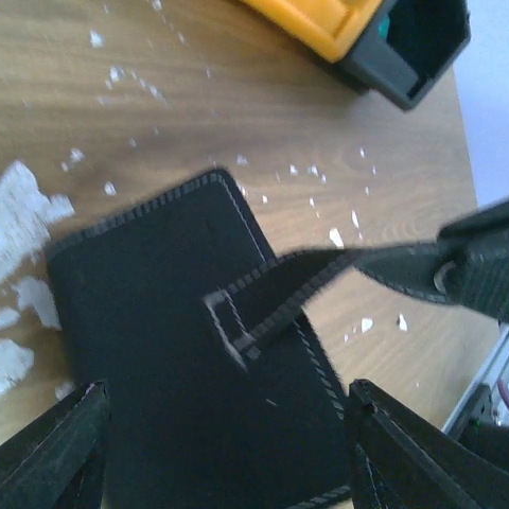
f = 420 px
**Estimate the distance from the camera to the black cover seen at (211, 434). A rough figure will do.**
12cm

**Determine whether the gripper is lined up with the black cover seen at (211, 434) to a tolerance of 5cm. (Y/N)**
Y

